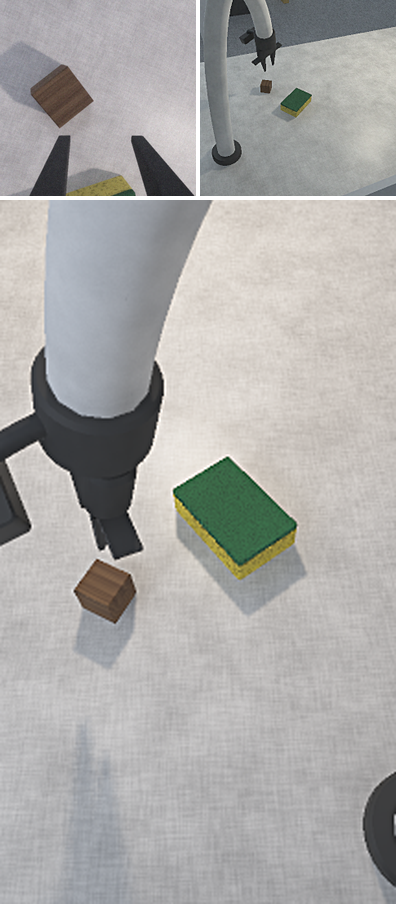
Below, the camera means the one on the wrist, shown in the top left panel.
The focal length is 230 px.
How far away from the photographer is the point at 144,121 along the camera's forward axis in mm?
261

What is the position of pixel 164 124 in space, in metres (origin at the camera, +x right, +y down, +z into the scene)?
(0.076, 0.030, 0.270)

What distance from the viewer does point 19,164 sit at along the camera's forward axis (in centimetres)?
22.9

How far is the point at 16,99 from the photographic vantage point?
8.55 inches

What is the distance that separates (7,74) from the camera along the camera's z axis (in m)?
0.211

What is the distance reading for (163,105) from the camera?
0.265 m

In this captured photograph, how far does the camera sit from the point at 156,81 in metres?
0.257

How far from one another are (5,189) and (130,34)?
0.202 m

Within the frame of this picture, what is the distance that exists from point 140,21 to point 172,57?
55mm

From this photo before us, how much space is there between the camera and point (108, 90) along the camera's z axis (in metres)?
0.242

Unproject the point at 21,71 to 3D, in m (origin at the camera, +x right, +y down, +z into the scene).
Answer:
(-0.071, -0.025, 0.214)

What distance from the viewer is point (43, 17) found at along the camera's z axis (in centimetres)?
21.1

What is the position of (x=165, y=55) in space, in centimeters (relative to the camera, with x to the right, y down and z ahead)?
(7.3, -4.6, 25.4)

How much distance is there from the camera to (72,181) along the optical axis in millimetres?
250
